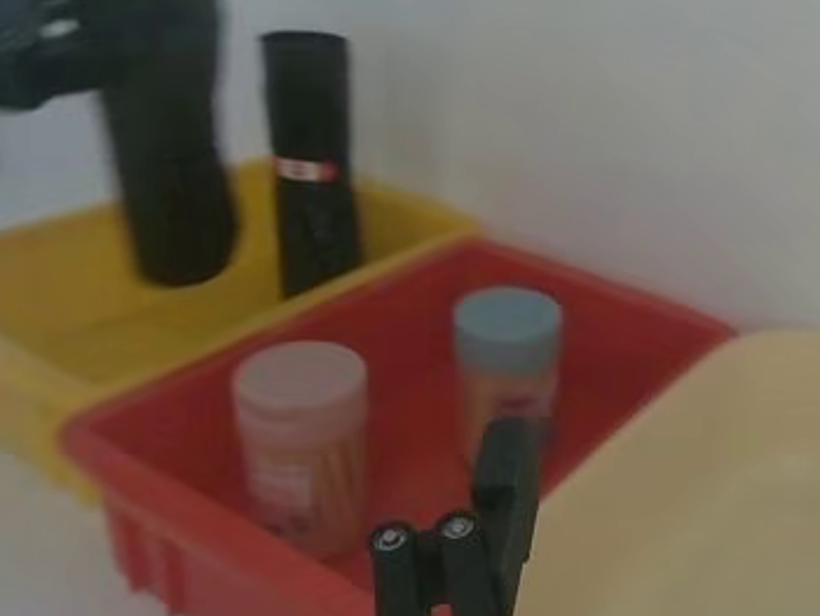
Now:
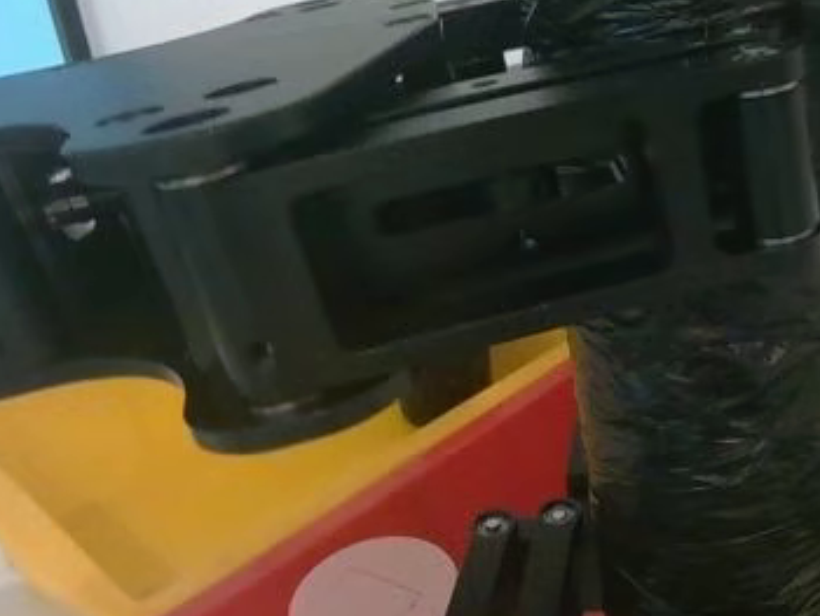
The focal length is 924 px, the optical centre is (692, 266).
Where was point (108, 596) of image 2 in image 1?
[67, 383]
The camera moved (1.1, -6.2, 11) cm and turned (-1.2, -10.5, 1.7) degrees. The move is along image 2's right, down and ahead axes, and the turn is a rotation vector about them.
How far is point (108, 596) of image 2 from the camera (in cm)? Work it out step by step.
In image 1: (67, 383)
Lens distortion: too large to triangulate
Depth by eye: about 29.2 cm
